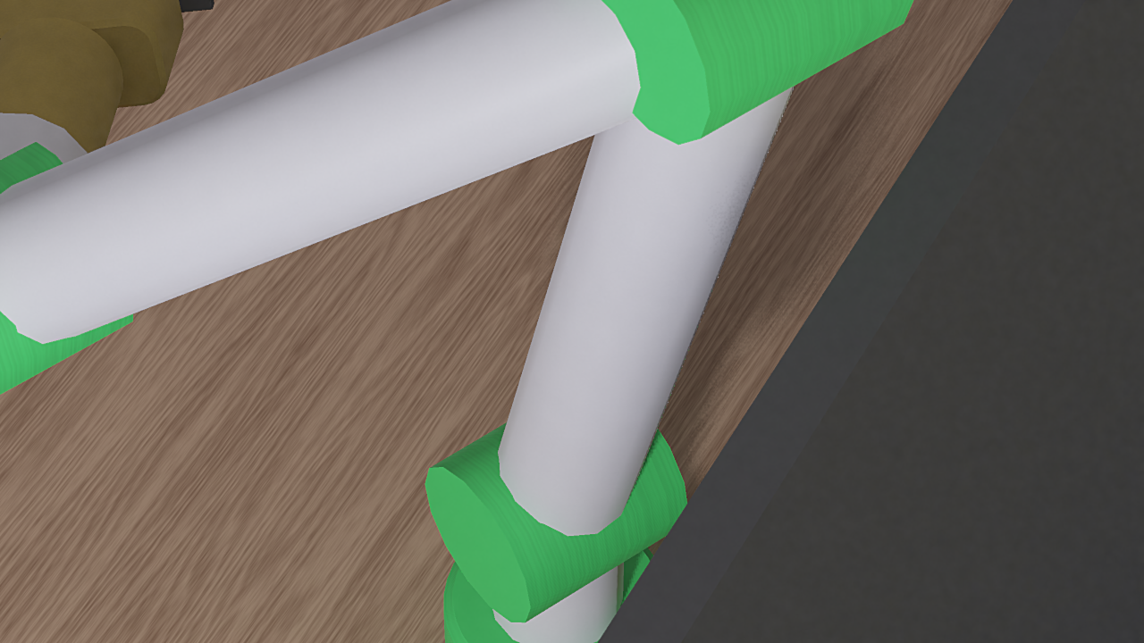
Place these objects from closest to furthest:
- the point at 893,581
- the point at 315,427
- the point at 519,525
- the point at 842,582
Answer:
the point at 842,582 → the point at 893,581 → the point at 519,525 → the point at 315,427

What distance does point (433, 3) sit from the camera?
1.672m

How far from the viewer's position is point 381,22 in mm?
1664

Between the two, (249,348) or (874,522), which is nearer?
(874,522)

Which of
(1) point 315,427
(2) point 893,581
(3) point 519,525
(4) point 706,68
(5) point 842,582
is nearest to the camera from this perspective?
(4) point 706,68

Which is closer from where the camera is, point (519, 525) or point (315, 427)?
point (519, 525)

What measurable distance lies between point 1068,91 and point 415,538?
450mm

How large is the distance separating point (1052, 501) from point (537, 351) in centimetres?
30.1

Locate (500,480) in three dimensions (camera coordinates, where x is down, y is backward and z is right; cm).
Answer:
(6.0, -133.3, -2.7)

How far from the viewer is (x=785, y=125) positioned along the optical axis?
5.335ft

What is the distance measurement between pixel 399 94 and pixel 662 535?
1.187ft

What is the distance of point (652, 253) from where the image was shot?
1.128m

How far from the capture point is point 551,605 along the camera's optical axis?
135.6 cm

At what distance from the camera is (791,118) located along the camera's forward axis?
1629 mm

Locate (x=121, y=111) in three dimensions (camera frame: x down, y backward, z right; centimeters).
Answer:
(-9.8, -163.0, -20.9)

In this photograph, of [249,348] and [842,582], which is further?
[249,348]

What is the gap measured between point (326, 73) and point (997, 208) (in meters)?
0.216

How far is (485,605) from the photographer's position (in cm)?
142.4

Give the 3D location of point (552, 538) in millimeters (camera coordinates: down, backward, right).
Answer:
(83, -1332, -7)

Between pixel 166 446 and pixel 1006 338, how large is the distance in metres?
0.448

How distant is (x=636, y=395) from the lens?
122.6 cm

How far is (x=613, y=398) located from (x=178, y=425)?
35.0 cm

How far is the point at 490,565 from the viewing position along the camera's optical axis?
1355 mm
